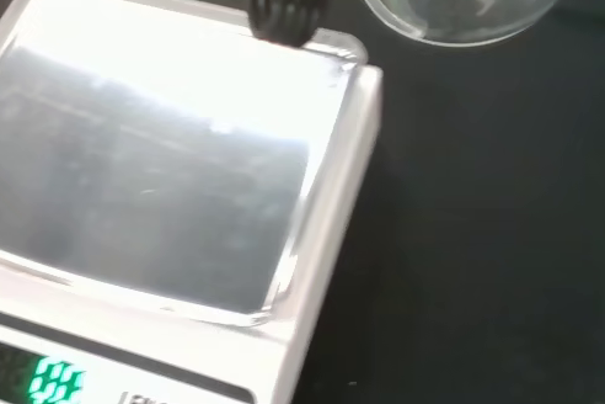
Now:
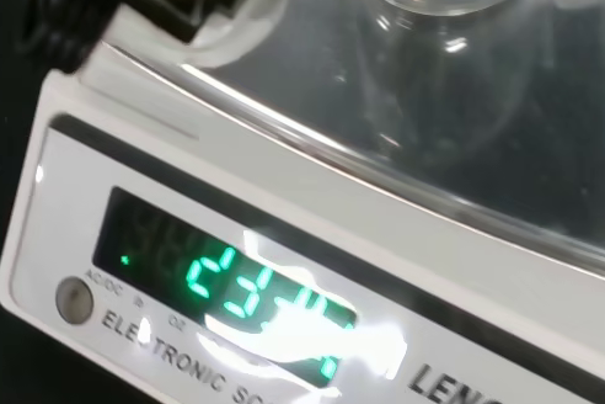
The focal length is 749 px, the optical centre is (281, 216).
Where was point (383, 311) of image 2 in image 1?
[100, 365]
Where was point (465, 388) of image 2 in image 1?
[146, 400]
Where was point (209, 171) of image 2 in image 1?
out of view
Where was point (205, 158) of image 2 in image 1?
out of view
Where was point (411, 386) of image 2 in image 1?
out of view
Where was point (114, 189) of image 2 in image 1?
out of view
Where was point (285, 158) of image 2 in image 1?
[37, 287]
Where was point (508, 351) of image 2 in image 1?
[165, 373]
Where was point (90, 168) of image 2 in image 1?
out of view
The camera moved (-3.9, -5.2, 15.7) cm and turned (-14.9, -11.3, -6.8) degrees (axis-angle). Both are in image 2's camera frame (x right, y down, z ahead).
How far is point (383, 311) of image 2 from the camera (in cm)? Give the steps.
In image 1: (100, 365)
Lens distortion: small
Corrected for the turn = (100, 365) rotated by (14.9, 11.3, 6.8) degrees = (249, 154)
Disparity in y = 154 − 311 = -157 px
Pixels from centre = 154 − 216 = -62 px
Depth = (focal length × move down − pixels from centre × move ahead) / disparity = (749 × (-5.2) − (-62) × 15.7) / (-157) = (-3894.8 − (-973.4)) / (-157) = -2921.4 / (-157) = 18.6 cm
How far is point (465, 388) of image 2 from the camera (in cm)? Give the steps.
In image 1: (146, 400)
Lens distortion: small
Corrected for the turn = (146, 400) rotated by (14.9, 11.3, 6.8) degrees = (289, 192)
Disparity in y = 192 − 388 = -196 px
Pixels from centre = 192 − 216 = -24 px
Depth = (focal length × move down − pixels from centre × move ahead) / disparity = (749 × (-5.2) − (-24) × 15.7) / (-196) = (-3894.8 − (-376.8)) / (-196) = -3518 / (-196) = 17.9 cm
